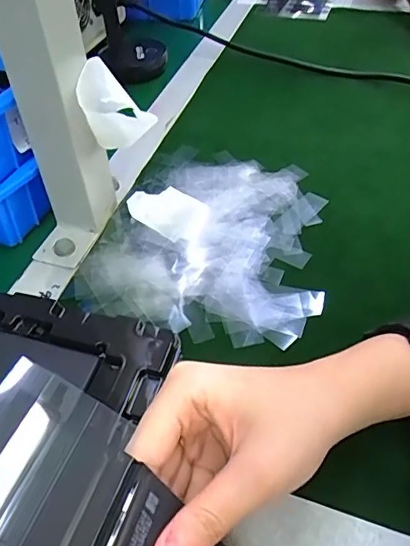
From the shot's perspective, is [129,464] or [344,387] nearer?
[129,464]

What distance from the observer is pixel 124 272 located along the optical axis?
0.39 meters

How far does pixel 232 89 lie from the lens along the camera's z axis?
0.65m

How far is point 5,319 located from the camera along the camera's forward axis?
0.32 m

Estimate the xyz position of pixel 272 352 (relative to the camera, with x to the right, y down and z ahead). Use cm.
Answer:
(4.5, 5.3, 33.6)

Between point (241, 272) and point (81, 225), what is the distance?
0.14 m

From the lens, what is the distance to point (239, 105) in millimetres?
631

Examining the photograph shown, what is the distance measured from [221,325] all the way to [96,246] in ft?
0.43

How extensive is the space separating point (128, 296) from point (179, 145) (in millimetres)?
210

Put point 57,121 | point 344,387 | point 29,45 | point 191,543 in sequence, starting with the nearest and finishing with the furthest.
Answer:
point 191,543 → point 344,387 → point 29,45 → point 57,121

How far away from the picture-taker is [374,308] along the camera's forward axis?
359mm

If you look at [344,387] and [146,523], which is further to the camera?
[344,387]

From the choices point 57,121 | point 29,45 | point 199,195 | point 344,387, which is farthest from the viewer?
point 199,195

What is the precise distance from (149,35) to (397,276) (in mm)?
557

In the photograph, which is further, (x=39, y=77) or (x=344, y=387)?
(x=39, y=77)

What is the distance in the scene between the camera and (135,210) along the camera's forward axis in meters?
0.43

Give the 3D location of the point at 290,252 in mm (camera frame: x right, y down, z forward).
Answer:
(69, -17, 398)

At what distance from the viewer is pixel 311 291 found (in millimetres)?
366

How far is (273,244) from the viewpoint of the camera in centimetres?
40.4

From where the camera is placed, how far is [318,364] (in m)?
0.25

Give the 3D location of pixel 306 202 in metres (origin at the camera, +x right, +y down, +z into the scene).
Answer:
(0.091, -0.064, 0.438)

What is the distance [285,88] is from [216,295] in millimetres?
401

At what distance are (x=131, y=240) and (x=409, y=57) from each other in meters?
0.57
